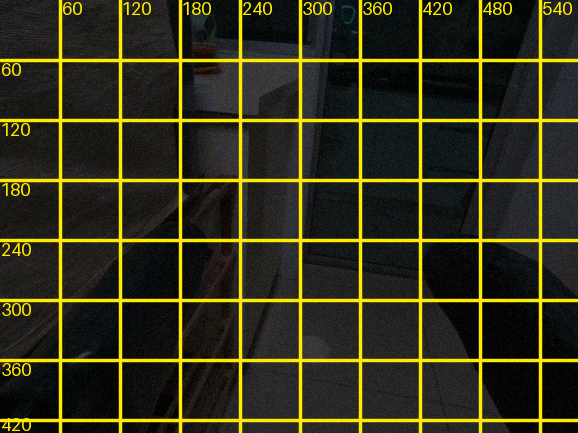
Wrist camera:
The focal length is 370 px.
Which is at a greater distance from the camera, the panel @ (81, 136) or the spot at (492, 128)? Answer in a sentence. Seen from the camera, of the panel @ (81, 136) and the spot at (492, 128) the further one is the spot at (492, 128).
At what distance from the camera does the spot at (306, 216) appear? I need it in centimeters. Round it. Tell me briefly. The spot at (306, 216) is at a depth of 124 cm.
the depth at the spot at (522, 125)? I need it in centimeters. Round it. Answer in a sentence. The image puts the spot at (522, 125) at a depth of 98 cm.
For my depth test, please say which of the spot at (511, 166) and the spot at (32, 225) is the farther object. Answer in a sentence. Between the spot at (511, 166) and the spot at (32, 225), the greater distance from the camera belongs to the spot at (511, 166).
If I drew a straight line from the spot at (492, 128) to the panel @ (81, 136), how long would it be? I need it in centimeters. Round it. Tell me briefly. Straight-line distance, the spot at (492, 128) to the panel @ (81, 136): 120 cm.
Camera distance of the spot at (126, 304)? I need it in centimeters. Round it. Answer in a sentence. Along the camera's viewing axis, the spot at (126, 304) is 6 cm out.
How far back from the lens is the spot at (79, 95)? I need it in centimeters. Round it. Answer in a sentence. The camera sees the spot at (79, 95) at a depth of 30 cm.
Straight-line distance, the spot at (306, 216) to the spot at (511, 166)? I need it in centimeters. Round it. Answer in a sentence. The estimated distance from the spot at (511, 166) to the spot at (306, 216) is 63 cm.
